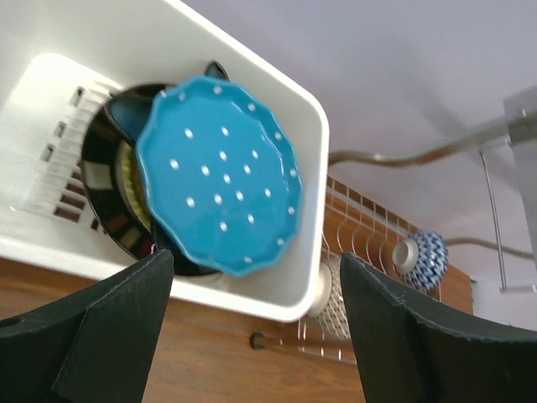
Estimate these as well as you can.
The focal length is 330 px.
If the wrist turned the camera away from the white plastic bin near (68, 52), would it be turning left or right? -> right
Taking max over x of the image's centre point and the white plastic bin near (68, 52), which would be picked, the object or the centre? -> the centre
